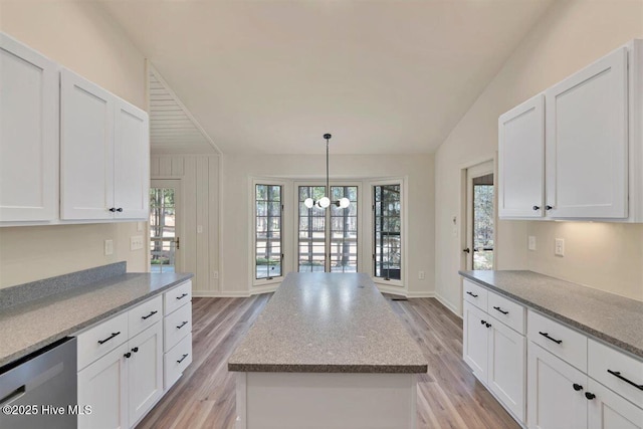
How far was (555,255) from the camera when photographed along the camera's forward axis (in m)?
2.31

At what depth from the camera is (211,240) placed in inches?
190

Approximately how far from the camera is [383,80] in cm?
317

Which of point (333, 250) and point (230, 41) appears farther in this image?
point (333, 250)

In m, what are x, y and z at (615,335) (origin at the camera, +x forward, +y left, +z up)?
(1.23, -1.25, -0.51)

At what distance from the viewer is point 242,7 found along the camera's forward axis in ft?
7.85

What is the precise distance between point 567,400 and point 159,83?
4.26 meters

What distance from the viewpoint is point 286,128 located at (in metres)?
4.10

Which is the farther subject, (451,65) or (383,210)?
(383,210)

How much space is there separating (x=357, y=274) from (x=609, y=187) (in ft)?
5.58

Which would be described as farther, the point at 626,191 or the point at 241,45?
the point at 241,45

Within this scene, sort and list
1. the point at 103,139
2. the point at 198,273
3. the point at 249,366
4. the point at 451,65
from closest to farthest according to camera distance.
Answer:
the point at 249,366, the point at 103,139, the point at 451,65, the point at 198,273

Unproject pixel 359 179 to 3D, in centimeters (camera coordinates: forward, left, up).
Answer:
(524, -68, 64)

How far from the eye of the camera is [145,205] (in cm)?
235

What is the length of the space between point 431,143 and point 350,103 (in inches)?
66.2

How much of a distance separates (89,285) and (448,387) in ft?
9.33

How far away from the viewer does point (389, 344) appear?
121 cm

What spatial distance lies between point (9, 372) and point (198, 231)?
3.88 metres

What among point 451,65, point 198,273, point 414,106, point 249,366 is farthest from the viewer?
point 198,273

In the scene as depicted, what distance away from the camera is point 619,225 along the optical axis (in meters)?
1.79

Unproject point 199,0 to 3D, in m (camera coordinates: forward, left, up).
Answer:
(2.34, 0.99, 1.73)

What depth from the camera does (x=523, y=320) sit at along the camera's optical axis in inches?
69.7

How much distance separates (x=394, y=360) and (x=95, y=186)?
6.58 feet
